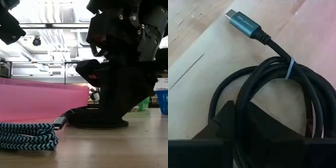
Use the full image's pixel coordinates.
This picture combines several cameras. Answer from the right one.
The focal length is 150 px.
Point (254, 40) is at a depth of 4.5 in.
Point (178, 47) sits 3.9 in from the camera.
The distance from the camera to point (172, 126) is 3.5 in.
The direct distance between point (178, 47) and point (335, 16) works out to 5.1 in.
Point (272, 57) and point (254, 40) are 0.8 in apart.
